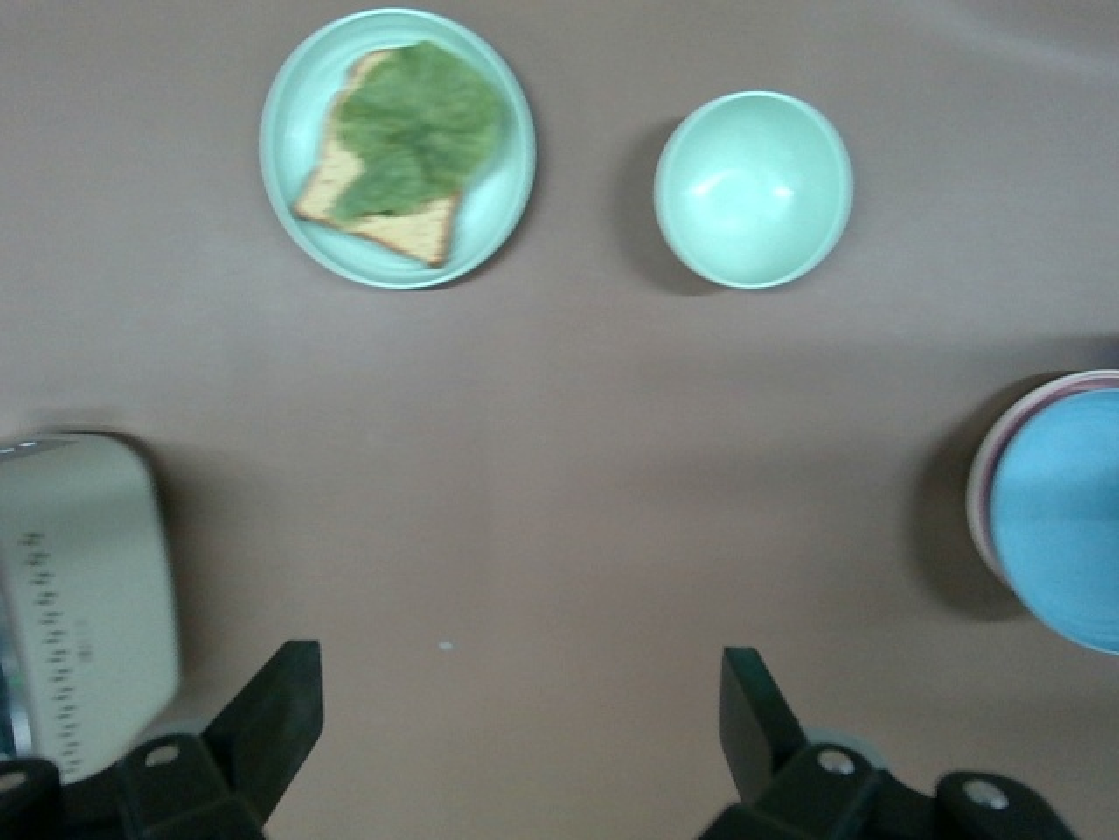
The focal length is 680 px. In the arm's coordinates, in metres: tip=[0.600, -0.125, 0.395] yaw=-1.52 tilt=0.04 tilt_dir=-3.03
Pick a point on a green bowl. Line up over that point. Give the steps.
Green bowl: at (752, 193)
Spot straight below the gripper: (551, 443)
Error right in the picture: about 0.157 m
Error up in the picture: about 0.191 m
Picture right, in the arm's axes = (cos(yaw), sin(yaw)) = (cos(-1.52), sin(-1.52)) = (0.051, -0.999)
Picture up, in the arm's axes = (-sin(yaw), cos(yaw)) = (0.999, 0.051)
Move = error right * picture right + error up * picture up = 0.157 * (0.051, -0.999) + 0.191 * (0.999, 0.051) = (0.199, -0.147) m
Target = tip + move = (0.600, -0.125) + (0.199, -0.147) = (0.799, -0.272) m
Length of the move = sqrt(0.199^2 + (-0.147)^2) = 0.247 m
Lined up to begin with (within 0.02 m)? 0.247 >= 0.02, so no
